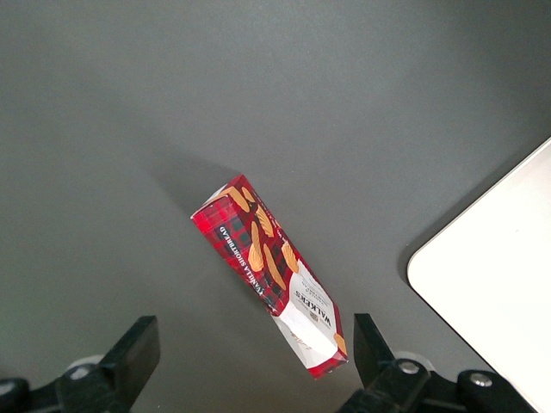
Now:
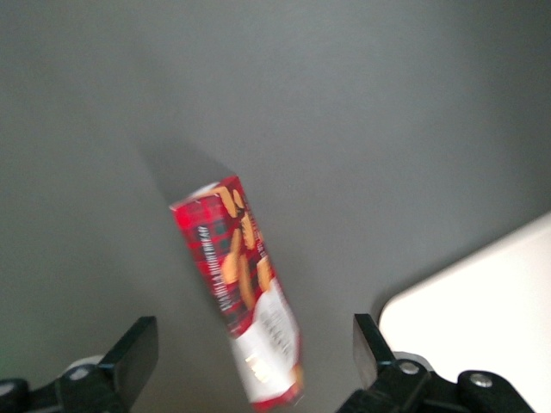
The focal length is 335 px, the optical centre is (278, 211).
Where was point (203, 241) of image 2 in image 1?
[225, 239]
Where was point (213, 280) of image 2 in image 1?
[245, 270]
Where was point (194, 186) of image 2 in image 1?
[205, 193]
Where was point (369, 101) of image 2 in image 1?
[343, 70]
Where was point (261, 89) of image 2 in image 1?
[241, 89]
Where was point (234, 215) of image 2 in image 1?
[248, 210]
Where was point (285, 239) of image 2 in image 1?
[301, 220]
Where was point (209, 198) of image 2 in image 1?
[221, 199]
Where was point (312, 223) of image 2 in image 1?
[322, 198]
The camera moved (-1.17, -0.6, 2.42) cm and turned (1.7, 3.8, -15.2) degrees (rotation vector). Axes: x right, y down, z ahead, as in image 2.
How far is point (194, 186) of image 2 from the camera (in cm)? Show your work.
In image 1: (205, 193)
Lens distortion: small
Corrected for the turn = (205, 193) rotated by (-1.7, -3.8, 15.2) degrees = (188, 181)
Parallax in x = 188 − 194 = -6 px, too small to triangulate
Depth ≈ 37.0 cm
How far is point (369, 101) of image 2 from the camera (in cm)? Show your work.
In image 1: (343, 70)
Lens distortion: small
Corrected for the turn = (343, 70) rotated by (-1.7, -3.8, 15.2) degrees = (352, 102)
Parallax in x = 352 − 369 = -17 px
Pixels from centre = 352 − 278 = 74 px
Depth = (focal length × move right − pixels from centre × move ahead) / parallax = (335 × (-1.17) − 74 × 2.42) / (-17) = (-391.95 − 179.08) / (-17) = -571.03 / (-17) = 33.6 cm
